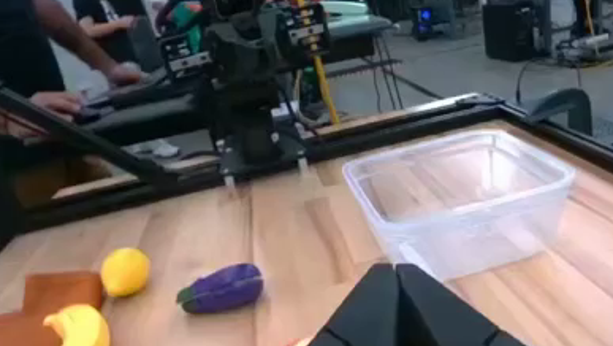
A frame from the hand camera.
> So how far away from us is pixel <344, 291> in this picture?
43.3 cm
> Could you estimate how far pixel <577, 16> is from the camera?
400.0 cm
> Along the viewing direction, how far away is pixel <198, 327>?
43.4 cm
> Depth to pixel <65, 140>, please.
72.3 cm
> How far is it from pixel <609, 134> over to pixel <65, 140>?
101.2 cm
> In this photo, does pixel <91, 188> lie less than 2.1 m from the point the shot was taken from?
yes
